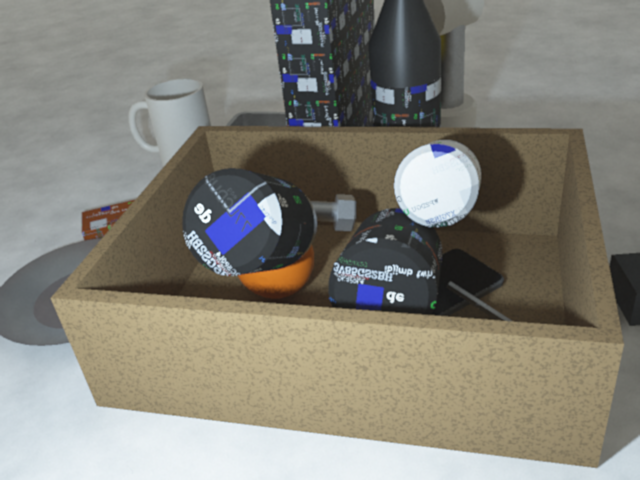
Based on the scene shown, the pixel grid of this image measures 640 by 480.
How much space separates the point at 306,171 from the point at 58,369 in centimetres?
31.8

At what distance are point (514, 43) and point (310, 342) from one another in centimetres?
91.8

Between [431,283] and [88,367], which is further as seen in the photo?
[88,367]

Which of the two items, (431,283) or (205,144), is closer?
(431,283)

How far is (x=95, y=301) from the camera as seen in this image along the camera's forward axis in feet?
1.615

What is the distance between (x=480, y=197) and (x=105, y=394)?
412mm

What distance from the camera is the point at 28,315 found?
673mm

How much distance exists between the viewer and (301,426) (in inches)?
20.49

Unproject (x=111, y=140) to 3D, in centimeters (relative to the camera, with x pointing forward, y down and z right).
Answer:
(102.4, -15.3, -32.1)

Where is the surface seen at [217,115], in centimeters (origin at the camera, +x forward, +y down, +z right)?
(106.3, -19.9, -16.4)

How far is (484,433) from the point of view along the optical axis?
477mm

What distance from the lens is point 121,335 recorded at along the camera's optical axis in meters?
0.507

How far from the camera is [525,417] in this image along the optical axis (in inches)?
18.04

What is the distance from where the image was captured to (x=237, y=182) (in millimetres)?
499

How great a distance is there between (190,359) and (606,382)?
292mm

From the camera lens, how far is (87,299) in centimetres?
49.5

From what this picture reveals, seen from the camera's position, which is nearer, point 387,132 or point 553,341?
point 553,341
